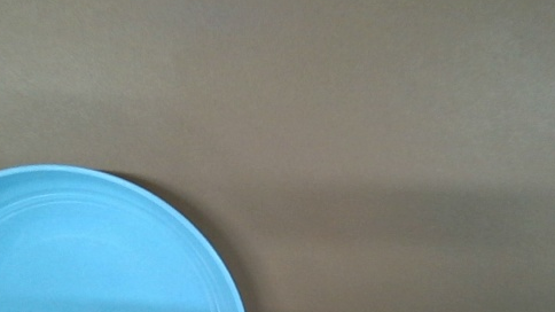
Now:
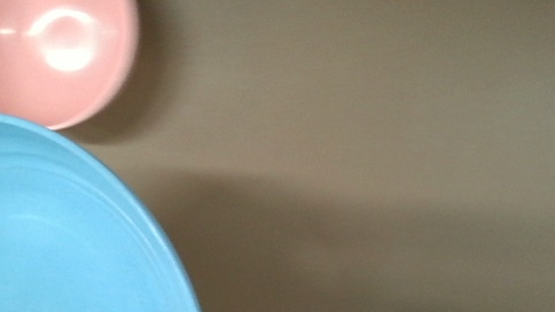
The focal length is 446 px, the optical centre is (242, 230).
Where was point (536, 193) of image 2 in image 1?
[369, 157]
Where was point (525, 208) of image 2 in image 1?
[356, 179]
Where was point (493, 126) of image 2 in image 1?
[297, 63]
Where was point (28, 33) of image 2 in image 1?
out of view
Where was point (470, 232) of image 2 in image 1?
[283, 218]
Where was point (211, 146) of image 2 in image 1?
out of view
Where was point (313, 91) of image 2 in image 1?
[34, 24]
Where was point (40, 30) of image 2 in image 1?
out of view
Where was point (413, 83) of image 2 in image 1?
[175, 4]
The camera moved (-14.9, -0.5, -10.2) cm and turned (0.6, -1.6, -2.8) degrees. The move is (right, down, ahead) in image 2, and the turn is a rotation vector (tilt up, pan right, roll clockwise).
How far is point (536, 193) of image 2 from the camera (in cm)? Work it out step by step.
Same point in image 1: (369, 157)
Lens distortion: small
Without the rotation = (369, 157) rotated by (-0.6, 1.6, 2.8) degrees = (386, 168)
Shift in x = 386 - 536 = -150 px
Pixels from centre = 386 - 242 = 144 px
Depth = (focal length * move right - pixels from centre * move ahead) / shift = (446 * (-14.9) - 144 * (-10.2)) / (-150) = (-6645.4 - (-1468.8)) / (-150) = -5176.6 / (-150) = 34.5 cm
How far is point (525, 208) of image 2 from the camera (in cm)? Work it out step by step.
Same point in image 1: (356, 179)
Lens distortion: small
Without the rotation = (356, 179) rotated by (-0.6, 1.6, 2.8) degrees = (371, 189)
Shift in x = 371 - 525 = -154 px
Pixels from centre = 371 - 242 = 129 px
Depth = (focal length * move right - pixels from centre * move ahead) / shift = (446 * (-14.9) - 129 * (-10.2)) / (-154) = (-6645.4 - (-1315.8)) / (-154) = -5329.6 / (-154) = 34.6 cm
